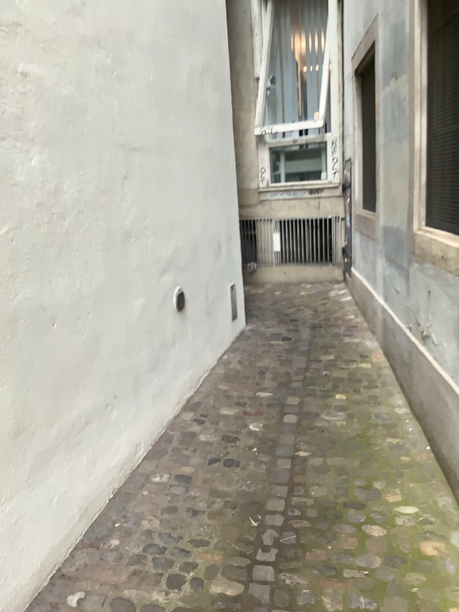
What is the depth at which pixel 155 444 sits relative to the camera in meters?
2.88

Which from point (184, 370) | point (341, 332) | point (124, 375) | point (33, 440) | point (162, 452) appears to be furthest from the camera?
point (341, 332)

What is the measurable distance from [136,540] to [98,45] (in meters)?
2.21

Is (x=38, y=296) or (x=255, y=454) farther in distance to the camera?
(x=255, y=454)

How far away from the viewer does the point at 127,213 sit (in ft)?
8.63

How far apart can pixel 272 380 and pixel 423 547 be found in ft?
5.44

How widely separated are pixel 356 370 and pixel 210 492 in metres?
1.58

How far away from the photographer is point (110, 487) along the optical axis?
2.47m

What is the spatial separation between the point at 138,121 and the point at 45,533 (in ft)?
6.63

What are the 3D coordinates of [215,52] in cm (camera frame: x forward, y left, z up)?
(403, 10, 193)

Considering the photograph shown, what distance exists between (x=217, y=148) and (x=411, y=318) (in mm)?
2057

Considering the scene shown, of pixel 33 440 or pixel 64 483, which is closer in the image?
pixel 33 440

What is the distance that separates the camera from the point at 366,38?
4102 millimetres

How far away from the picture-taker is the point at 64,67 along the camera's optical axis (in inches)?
83.7

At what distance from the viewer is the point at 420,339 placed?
2.78m

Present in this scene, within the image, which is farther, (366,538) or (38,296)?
(366,538)

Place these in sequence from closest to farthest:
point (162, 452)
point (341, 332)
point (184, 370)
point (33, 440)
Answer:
point (33, 440)
point (162, 452)
point (184, 370)
point (341, 332)

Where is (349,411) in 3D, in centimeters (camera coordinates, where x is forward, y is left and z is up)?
(308, -72, -67)

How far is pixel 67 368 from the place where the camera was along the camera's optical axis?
2148 millimetres

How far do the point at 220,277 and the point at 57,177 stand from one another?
214cm

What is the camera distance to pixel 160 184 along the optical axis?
3.01 metres

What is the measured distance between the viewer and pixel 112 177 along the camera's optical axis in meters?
2.49

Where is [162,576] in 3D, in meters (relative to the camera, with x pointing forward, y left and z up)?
(1.99, 0.26, -1.07)
